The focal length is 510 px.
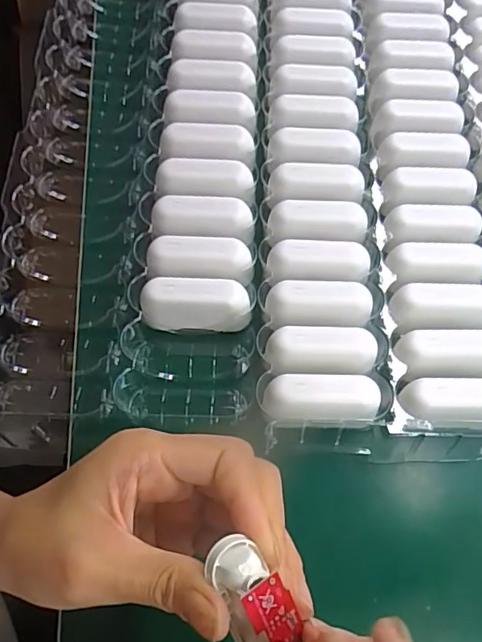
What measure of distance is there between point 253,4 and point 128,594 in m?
0.43

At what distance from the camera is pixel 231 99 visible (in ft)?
1.24

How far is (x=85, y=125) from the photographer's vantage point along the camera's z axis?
394 millimetres

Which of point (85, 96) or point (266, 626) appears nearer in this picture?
point (266, 626)

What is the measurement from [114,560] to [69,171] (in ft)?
0.93

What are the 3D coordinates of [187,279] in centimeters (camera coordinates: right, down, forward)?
(-3.0, -2.1, 30.9)

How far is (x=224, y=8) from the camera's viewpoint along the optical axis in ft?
1.39

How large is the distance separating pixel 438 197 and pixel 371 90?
0.10 m

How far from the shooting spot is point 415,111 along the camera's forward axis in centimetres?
37.6

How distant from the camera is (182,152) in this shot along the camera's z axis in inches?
14.07

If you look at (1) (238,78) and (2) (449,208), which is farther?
(1) (238,78)

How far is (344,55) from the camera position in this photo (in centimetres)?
40.4

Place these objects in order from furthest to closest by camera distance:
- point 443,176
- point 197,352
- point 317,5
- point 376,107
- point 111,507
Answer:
1. point 317,5
2. point 376,107
3. point 443,176
4. point 197,352
5. point 111,507

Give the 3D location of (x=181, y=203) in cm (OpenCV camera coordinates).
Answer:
(-3.5, -7.0, 33.9)

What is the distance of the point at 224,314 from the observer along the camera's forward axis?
30.6 cm

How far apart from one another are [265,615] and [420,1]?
45.8 cm

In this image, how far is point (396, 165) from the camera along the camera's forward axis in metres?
0.35

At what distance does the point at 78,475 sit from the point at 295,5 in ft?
1.27

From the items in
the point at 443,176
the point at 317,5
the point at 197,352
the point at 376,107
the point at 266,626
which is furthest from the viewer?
the point at 317,5

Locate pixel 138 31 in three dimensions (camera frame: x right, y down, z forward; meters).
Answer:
(-0.077, -0.219, 0.447)

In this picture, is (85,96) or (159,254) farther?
(85,96)

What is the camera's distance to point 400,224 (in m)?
0.33

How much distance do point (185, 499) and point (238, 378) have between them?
0.10 m
